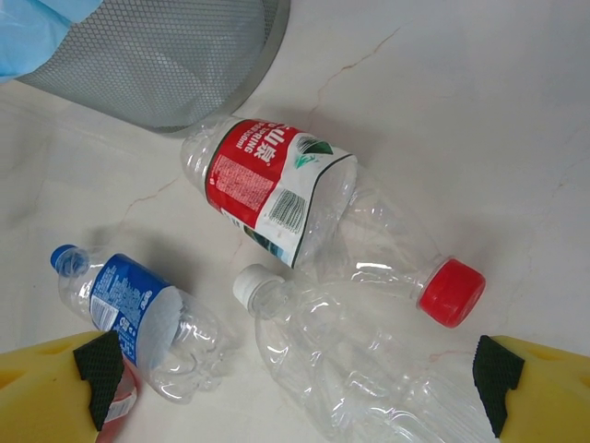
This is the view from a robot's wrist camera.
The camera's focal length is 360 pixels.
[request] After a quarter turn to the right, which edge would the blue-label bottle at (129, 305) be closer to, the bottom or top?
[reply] Top.
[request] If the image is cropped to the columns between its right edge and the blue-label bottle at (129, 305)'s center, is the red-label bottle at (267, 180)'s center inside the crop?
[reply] Yes.
